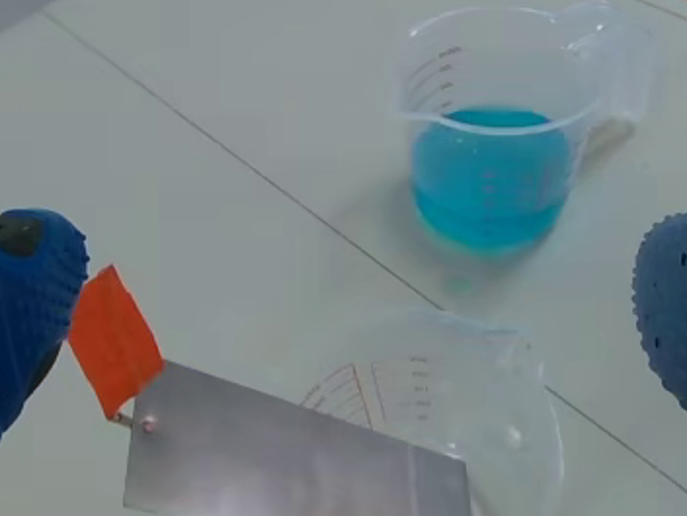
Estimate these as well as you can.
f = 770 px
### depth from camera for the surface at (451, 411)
Estimated at 328 mm.

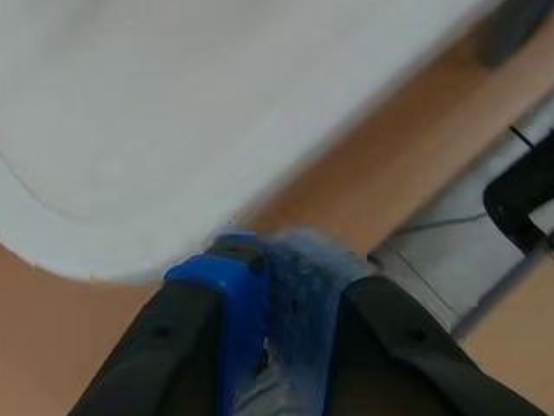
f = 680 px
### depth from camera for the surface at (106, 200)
Estimated at 234 mm.

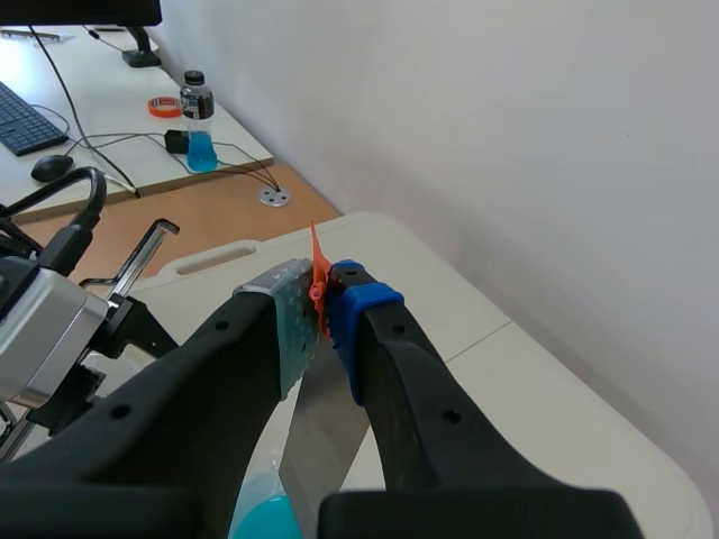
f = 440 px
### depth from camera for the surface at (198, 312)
Estimated at 486 mm.

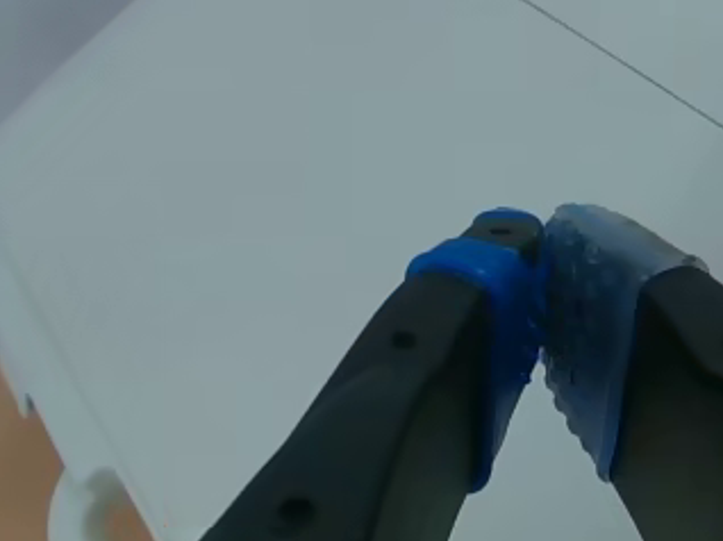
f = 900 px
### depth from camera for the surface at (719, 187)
Estimated at 301 mm.

